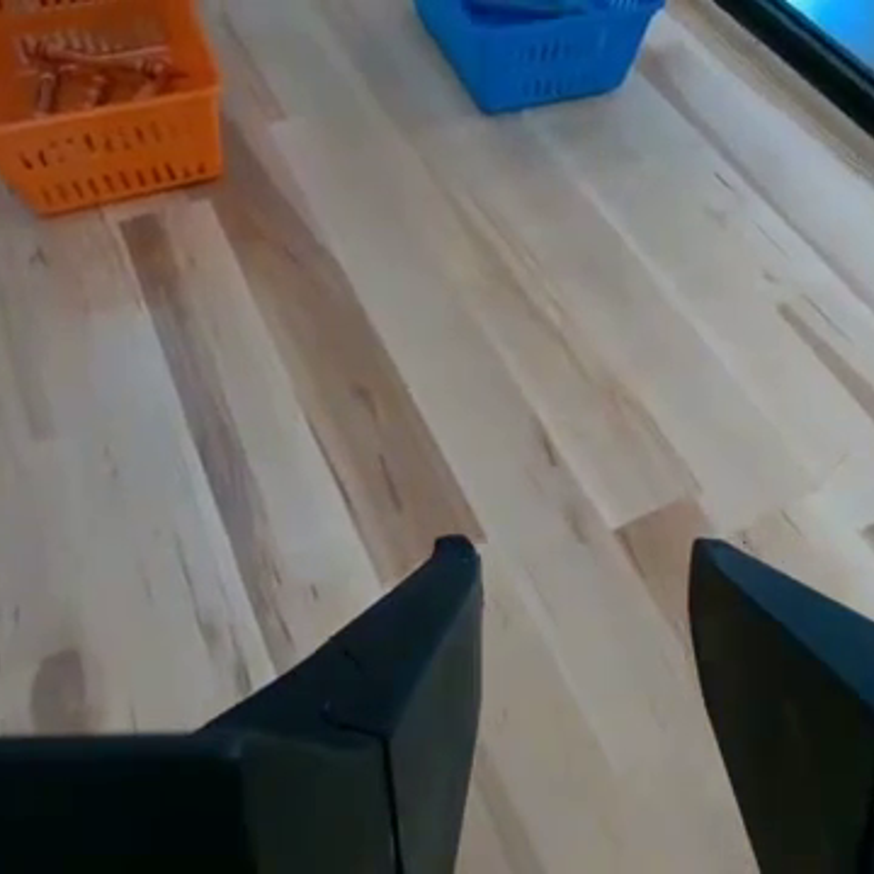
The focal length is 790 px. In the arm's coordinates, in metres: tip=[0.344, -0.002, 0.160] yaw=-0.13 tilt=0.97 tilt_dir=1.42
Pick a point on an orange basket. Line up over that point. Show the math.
Orange basket: pixel (81, 156)
Where the gripper would land: (539, 805)
Error right in the image ≈ -0.211 m
Error up in the image ≈ 0.260 m
Image right, in the arm's axes = (cos(yaw), sin(yaw)) = (cos(-0.13), sin(-0.13)) = (0.992, -0.130)
Image up, in the arm's axes = (-sin(yaw), cos(yaw)) = (0.130, 0.992)
Move = error right × image right + error up × image up = -0.211 × (0.992, -0.130) + 0.260 × (0.130, 0.992) = (-0.176, 0.285) m
Target = tip + move = (0.344, -0.002) + (-0.176, 0.285) = (0.168, 0.283) m
Length of the move = √((-0.176)² + 0.285²) = 0.335 m
Already lined up (within 0.02 m)? 0.335 ≥ 0.02, so no
